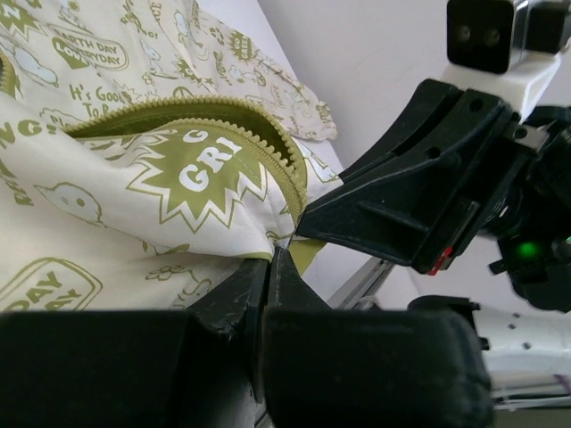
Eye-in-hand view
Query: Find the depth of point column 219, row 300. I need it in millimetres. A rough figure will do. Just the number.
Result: 89
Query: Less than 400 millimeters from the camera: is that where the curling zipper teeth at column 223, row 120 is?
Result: Yes
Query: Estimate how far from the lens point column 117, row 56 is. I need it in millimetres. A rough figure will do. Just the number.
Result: 350
